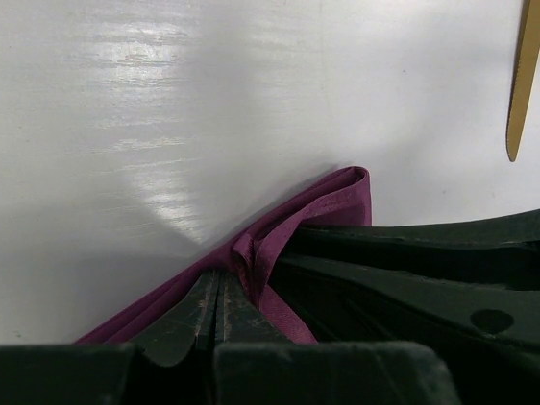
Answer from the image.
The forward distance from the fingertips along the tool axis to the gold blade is 4.9in.
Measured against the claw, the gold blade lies right.
